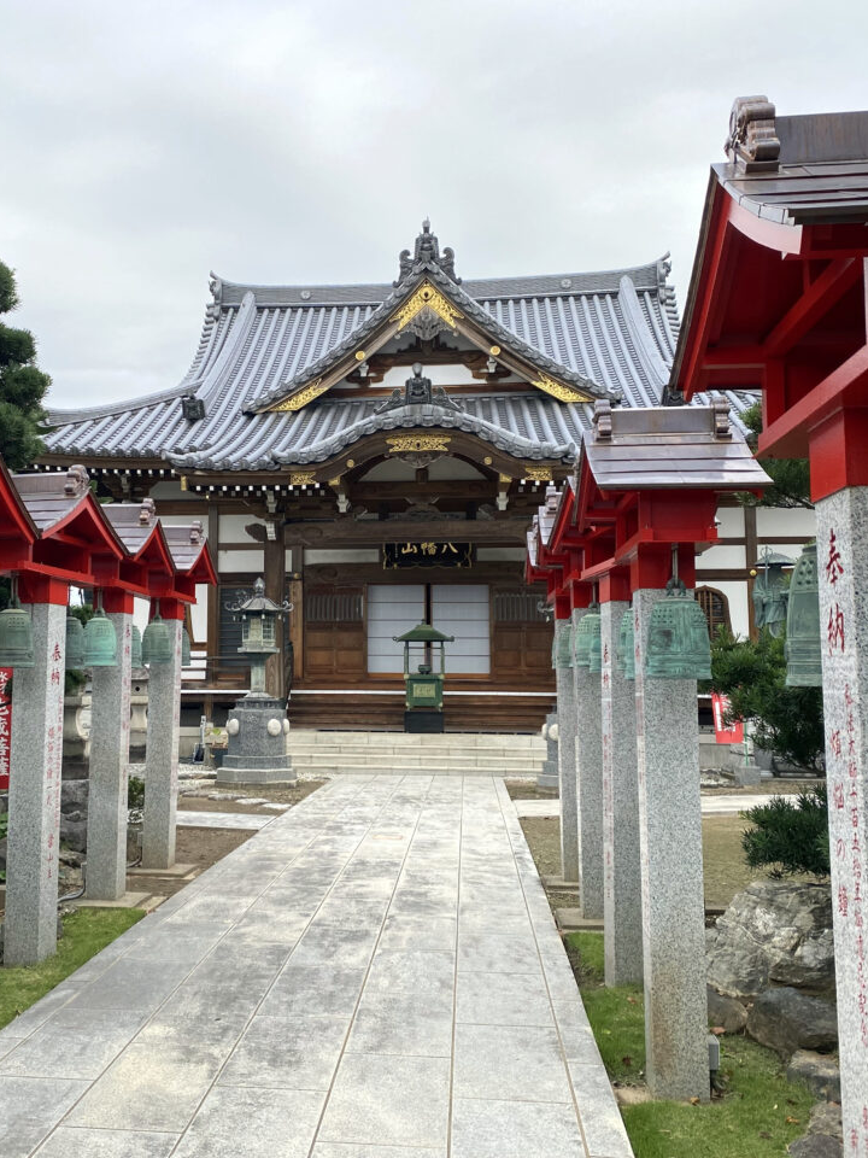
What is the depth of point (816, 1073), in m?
5.043
